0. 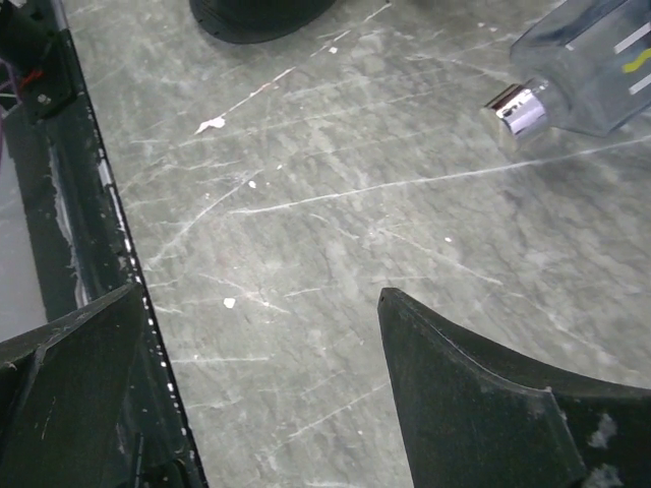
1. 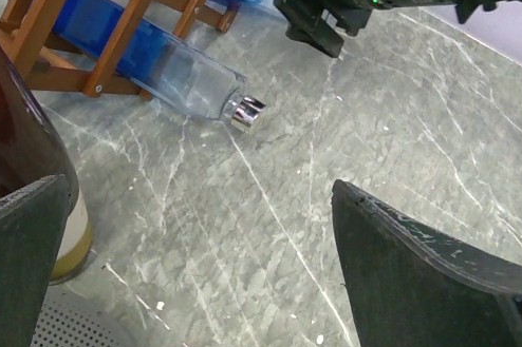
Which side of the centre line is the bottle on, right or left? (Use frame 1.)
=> Left
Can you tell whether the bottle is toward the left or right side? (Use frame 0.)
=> Right
